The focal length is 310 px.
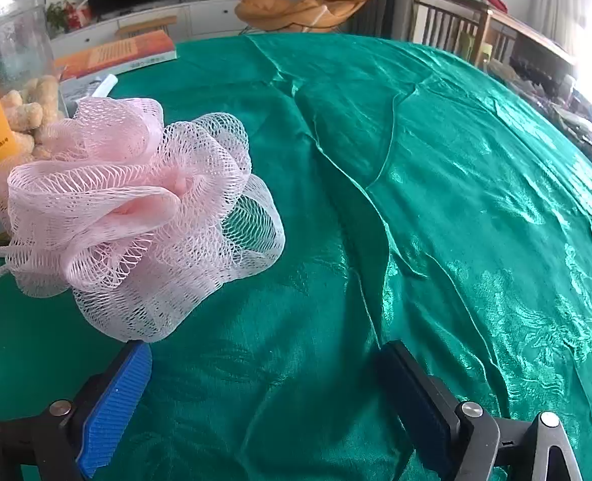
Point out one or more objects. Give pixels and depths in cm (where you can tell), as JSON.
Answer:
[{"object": "pink mesh bath pouf", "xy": [134, 223]}, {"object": "book", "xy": [113, 56], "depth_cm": 33.0}]

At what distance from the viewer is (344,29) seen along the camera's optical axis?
7.184 ft

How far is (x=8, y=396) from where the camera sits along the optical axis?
81 millimetres

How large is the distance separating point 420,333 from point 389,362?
30mm

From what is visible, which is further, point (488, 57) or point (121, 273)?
point (488, 57)

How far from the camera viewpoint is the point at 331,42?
16.92 inches

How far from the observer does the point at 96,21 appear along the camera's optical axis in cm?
175.6

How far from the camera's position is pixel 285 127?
0.221 m

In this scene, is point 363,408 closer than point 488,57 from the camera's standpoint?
Yes

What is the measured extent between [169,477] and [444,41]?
2451mm

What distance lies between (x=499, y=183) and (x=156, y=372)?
26.0cm

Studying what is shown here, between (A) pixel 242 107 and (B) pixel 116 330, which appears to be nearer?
(B) pixel 116 330

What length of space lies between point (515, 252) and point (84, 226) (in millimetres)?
218

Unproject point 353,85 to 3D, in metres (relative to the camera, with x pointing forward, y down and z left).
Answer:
(0.295, -0.161, -0.063)

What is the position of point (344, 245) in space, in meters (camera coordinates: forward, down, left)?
(0.151, 0.002, -0.024)

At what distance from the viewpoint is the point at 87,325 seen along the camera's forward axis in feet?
0.368

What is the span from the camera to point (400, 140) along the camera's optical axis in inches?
8.87

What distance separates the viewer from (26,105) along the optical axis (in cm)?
10.5
